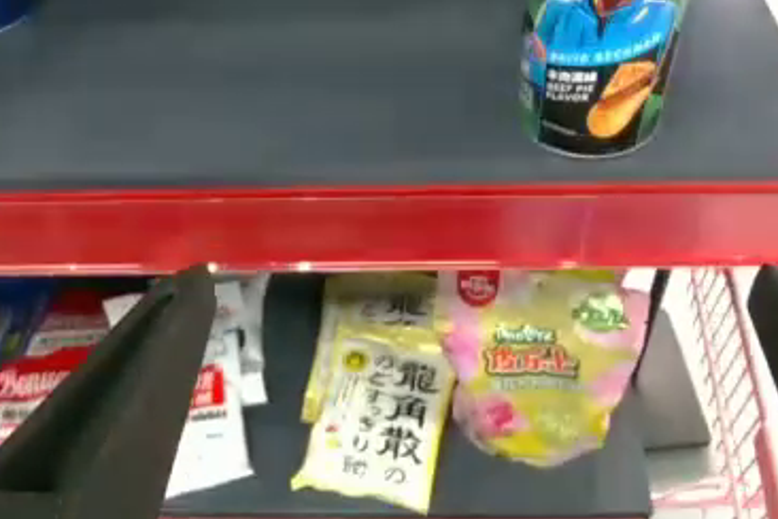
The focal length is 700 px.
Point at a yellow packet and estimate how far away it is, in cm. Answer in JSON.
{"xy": [373, 451], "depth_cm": 68.5}
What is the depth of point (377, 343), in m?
0.745
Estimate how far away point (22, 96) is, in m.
0.358
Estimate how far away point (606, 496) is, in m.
0.684
